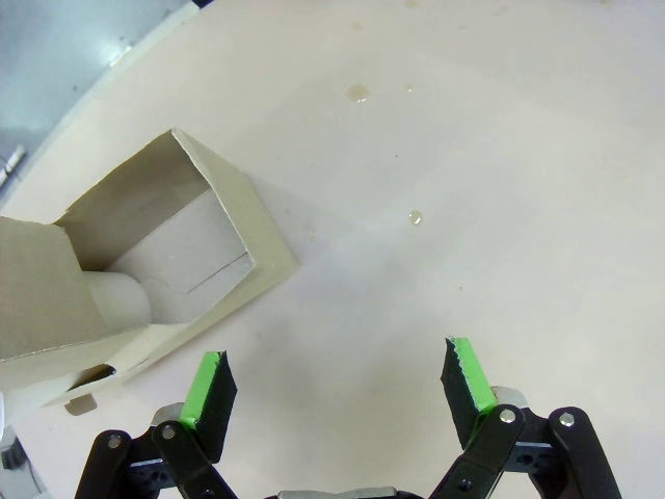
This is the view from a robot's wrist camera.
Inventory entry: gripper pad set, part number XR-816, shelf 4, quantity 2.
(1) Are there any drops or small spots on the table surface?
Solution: Yes, there are a few small drops on the table.
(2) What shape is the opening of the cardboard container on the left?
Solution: Roughly rectangular
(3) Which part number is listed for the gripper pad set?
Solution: The part number listed for the gripper pad set is XR-816.
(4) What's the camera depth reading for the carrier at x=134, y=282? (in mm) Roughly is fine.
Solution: 256 mm
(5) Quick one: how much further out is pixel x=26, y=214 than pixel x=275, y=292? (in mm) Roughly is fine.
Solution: 42 mm
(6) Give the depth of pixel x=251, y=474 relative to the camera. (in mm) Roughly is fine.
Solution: 239 mm
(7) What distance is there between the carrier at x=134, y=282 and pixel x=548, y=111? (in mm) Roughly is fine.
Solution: 329 mm
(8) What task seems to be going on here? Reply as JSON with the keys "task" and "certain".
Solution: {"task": "handling an open cardboard box on a table, or an item inside it", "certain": false}
